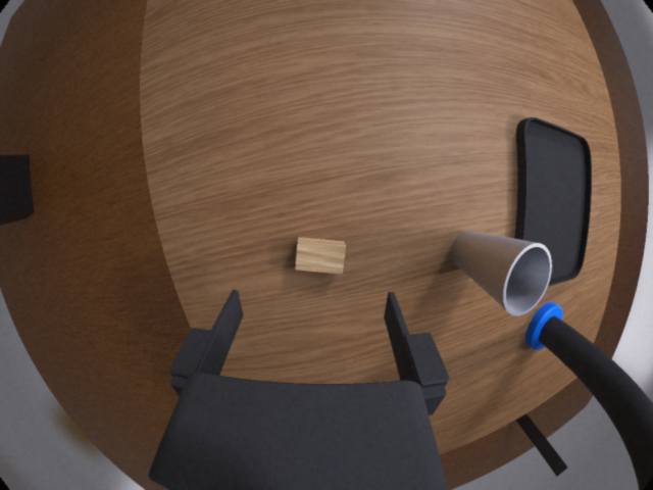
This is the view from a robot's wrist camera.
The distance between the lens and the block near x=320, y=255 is 243 mm.
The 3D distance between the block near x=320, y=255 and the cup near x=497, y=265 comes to 165 mm.
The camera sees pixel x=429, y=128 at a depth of 236 mm.
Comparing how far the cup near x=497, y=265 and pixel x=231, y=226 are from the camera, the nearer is the cup near x=497, y=265.
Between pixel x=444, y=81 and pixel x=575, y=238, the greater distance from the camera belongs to pixel x=575, y=238.
